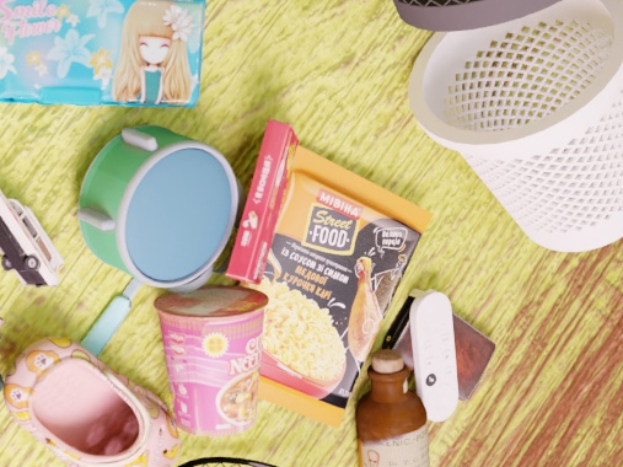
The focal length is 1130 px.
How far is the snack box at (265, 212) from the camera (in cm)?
94.7
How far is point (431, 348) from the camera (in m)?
1.088
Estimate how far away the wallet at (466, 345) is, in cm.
112.0
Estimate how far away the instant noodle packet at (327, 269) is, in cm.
102.4
